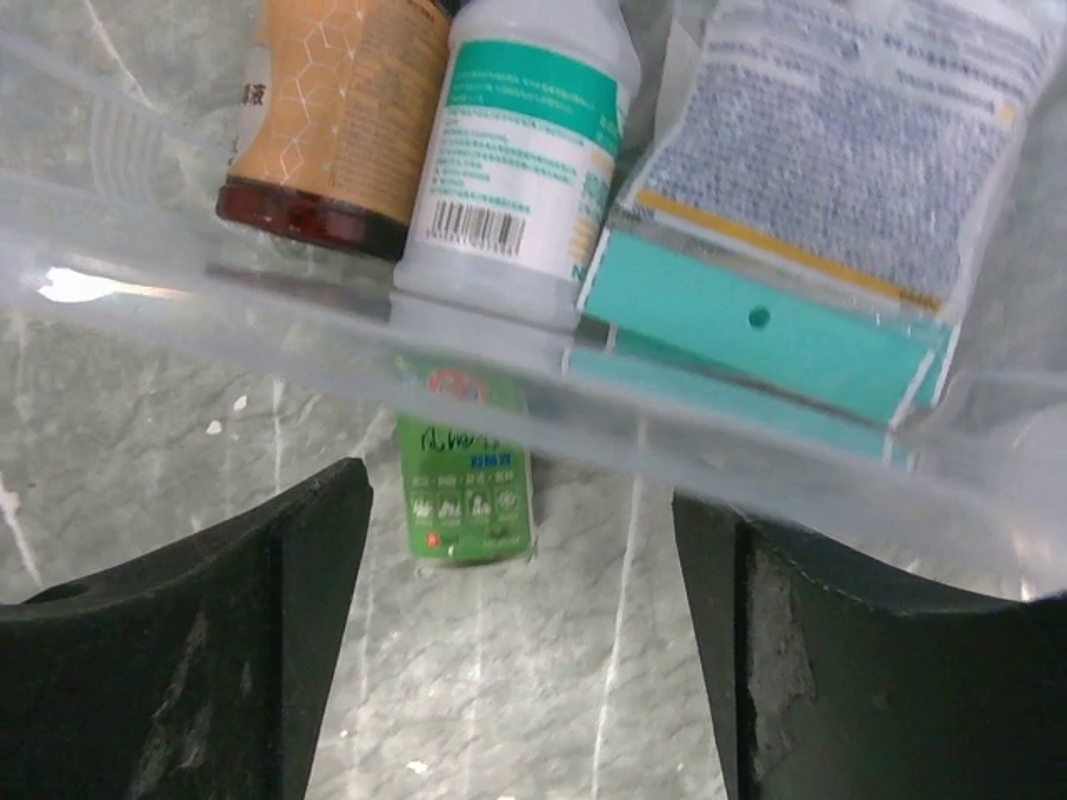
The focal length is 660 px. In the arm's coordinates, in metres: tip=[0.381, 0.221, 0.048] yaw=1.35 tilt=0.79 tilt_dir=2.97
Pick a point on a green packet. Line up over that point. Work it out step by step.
Green packet: at (464, 479)
Where the gripper would land: (542, 440)
Offset right in the image ≈ -0.019 m
Offset up in the image ≈ -0.007 m
Image right, in the arm's axes = (cos(yaw), sin(yaw)) = (cos(1.35), sin(1.35)) = (0.219, 0.976)
Image up, in the arm's axes = (-sin(yaw), cos(yaw)) = (-0.976, 0.219)
Move = offset right × image right + offset up × image up = -0.019 × (0.219, 0.976) + (-0.007) × (-0.976, 0.219) = (0.003, -0.020) m
New position = tip + move = (0.381, 0.221) + (0.003, -0.020) = (0.384, 0.201) m
Length of the move = √(0.003² + (-0.020)²) = 0.02022 m
Lined up to begin with (within 0.02 m)? 0.02022 ≥ 0.02, so no
